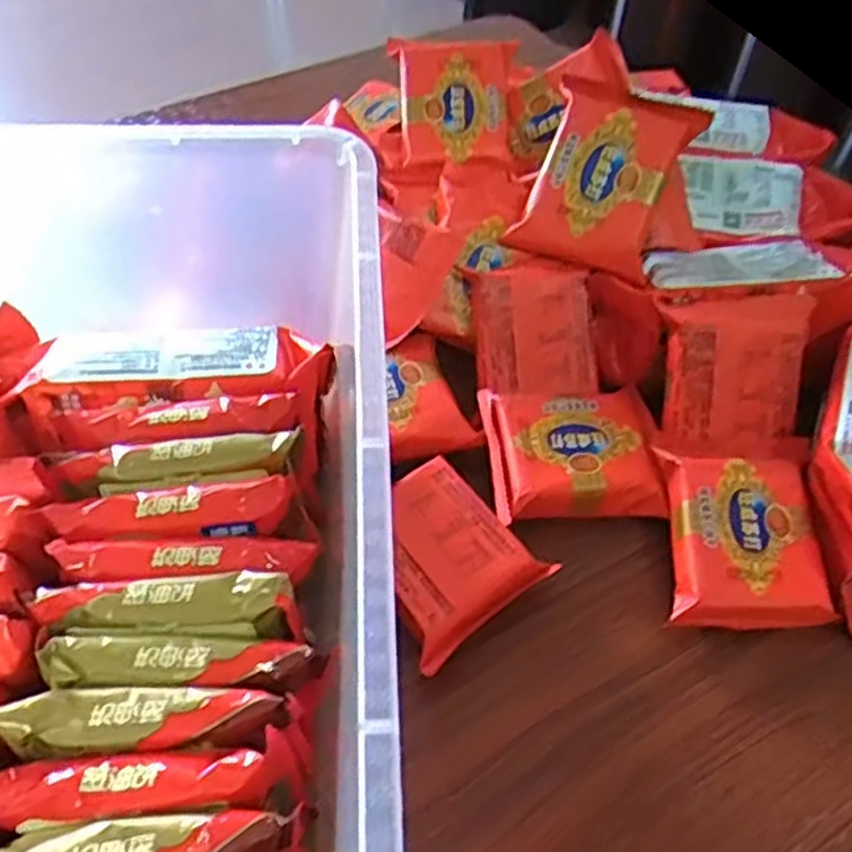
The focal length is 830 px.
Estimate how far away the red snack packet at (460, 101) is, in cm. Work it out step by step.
Endpoints: (388, 48), (518, 48)
Real span ≈ 7.0 cm
Span in the image = 518 - 388 = 130 px
Depth = focal length × real span / span in the image = 830 × 7.0 / 130 = 44.7 cm
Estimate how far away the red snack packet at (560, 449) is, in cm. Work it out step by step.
Endpoints: (489, 457), (654, 457)
Real span ≈ 7.6 cm
Span in the image = 654 - 489 = 165 px
Depth = focal length × real span / span in the image = 830 × 7.6 / 165 = 38.2 cm
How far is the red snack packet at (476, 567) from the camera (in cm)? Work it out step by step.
Endpoints: (424, 676), (557, 563)
Real span ≈ 7.2 cm
Span in the image = √((557 - 424)² + (676 - 563)²) = 175 px
Depth = focal length × real span / span in the image = 830 × 7.2 / 175 = 34.1 cm
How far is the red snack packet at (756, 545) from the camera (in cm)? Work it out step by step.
Endpoints: (741, 440), (741, 629)
Real span ≈ 8.0 cm
Span in the image = 629 - 440 = 189 px
Depth = focal length × real span / span in the image = 830 × 8.0 / 189 = 35.1 cm
